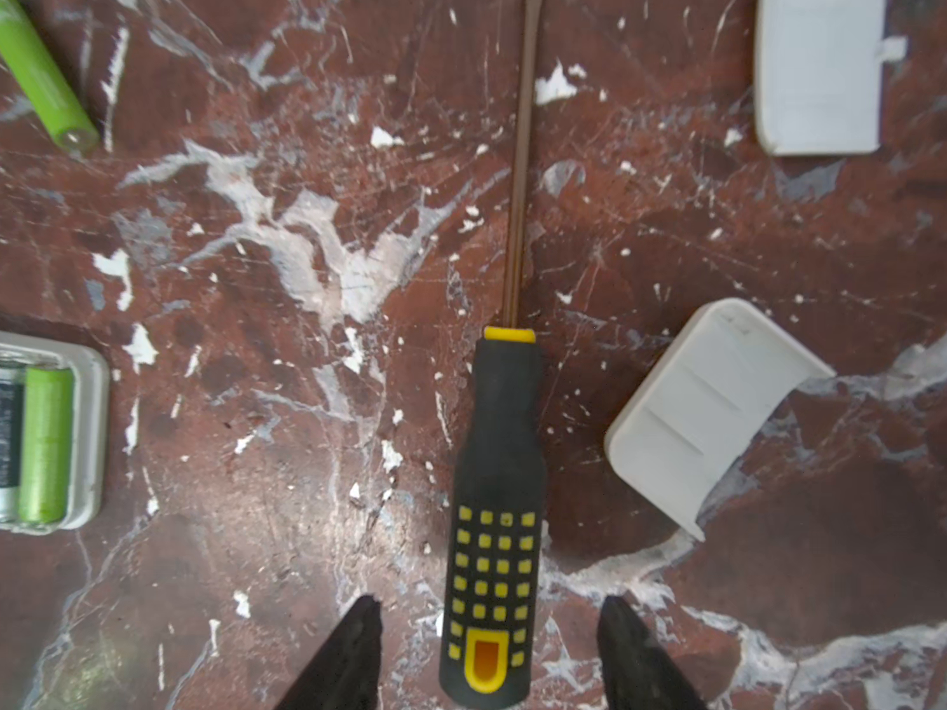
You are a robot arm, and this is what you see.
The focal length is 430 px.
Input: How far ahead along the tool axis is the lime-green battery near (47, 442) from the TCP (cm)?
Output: 4 centimeters
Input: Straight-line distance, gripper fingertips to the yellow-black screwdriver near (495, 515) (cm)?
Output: 2 centimeters
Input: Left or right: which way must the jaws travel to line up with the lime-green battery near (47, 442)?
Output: left
